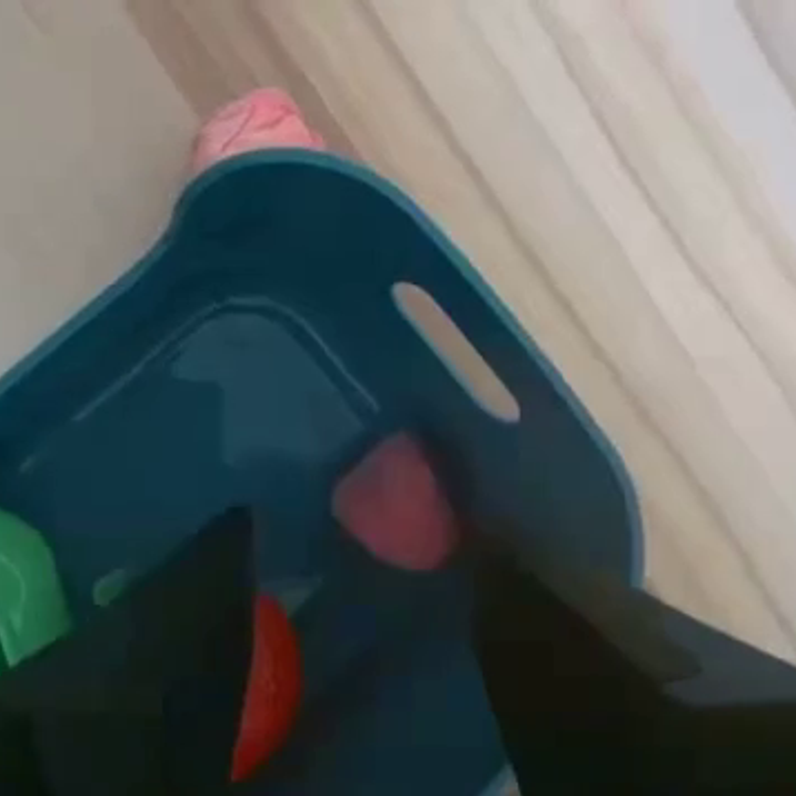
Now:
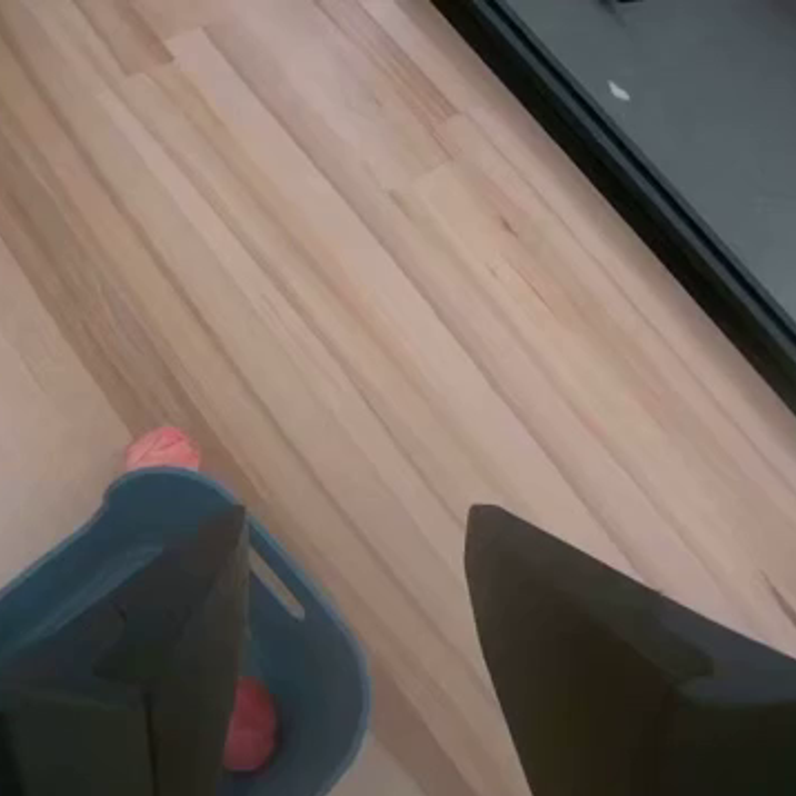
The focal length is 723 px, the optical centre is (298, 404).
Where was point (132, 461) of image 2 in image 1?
[212, 150]
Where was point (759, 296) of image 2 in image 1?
out of view
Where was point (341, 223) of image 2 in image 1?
out of view
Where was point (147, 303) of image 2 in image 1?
out of view
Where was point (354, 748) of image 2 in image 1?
hidden
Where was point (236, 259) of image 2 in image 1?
out of view
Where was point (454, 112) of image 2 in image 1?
out of view
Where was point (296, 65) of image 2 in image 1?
out of view
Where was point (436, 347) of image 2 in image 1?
out of view
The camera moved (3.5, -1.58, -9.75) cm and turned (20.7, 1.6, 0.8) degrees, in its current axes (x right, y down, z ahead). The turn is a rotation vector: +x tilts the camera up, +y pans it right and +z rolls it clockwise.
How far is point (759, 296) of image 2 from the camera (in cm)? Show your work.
In image 1: out of view, so can't triangulate
Estimated depth ~ 35.6 cm
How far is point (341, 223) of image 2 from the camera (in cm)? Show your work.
In image 1: out of view, so can't triangulate
Estimated depth ~ 33.5 cm
